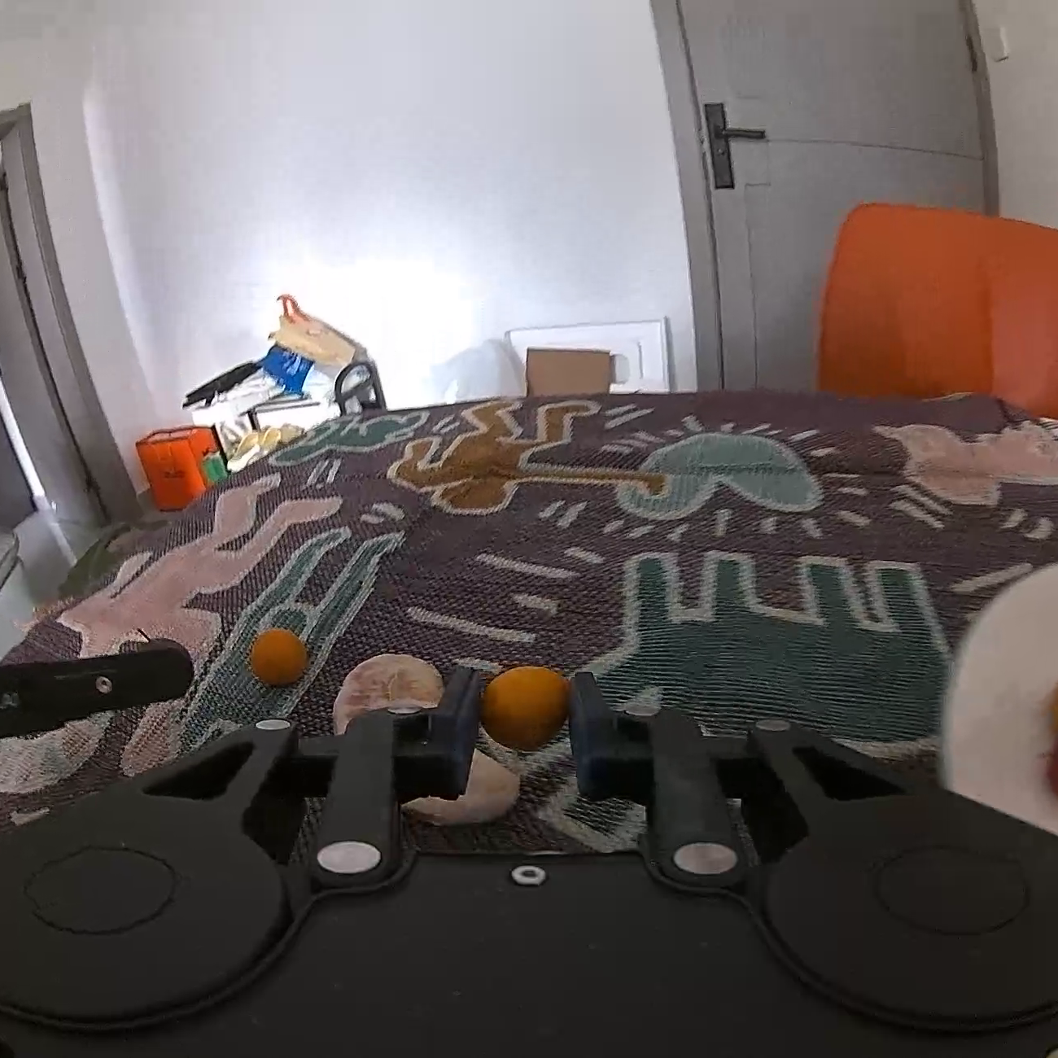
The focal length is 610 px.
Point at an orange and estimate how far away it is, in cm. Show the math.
Pixel: (522, 710)
Edge pixels: (521, 750), (528, 667)
Span in the image = √((528 − 521)² + (750 − 667)²) = 83 px
True span ≈ 1.7 cm
Depth = focal length × true span / span in the image = 610 × 1.7 / 83 = 12.5 cm
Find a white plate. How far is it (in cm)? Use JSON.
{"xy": [1029, 648], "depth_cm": 15.2}
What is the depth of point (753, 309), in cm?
146.2
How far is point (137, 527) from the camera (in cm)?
227.4
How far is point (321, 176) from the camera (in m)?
1.584
